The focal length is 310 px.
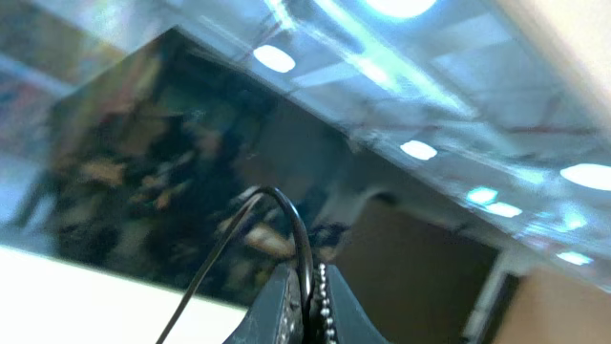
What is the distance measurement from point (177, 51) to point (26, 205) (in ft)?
3.729

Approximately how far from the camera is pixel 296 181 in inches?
82.83

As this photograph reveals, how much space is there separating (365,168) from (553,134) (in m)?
1.156

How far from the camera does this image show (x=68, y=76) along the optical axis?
1.604m

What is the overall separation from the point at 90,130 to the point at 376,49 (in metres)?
1.699

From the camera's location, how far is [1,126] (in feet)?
4.975

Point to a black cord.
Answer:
[290,215]

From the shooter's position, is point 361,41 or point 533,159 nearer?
point 361,41

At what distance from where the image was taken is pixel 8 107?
1.527m

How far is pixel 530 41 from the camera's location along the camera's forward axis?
1376mm

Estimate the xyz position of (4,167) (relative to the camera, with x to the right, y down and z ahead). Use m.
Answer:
(-1.521, -0.023, 1.540)

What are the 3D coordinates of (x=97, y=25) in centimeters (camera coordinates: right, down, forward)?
(-112.3, -78.5, 164.1)

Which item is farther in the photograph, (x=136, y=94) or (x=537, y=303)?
(x=136, y=94)

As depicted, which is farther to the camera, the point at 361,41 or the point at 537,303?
the point at 361,41

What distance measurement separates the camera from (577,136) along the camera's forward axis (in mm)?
1792

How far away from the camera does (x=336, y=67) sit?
2.138 m

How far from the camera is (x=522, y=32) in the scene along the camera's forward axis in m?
1.375

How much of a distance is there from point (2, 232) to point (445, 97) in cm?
259.0
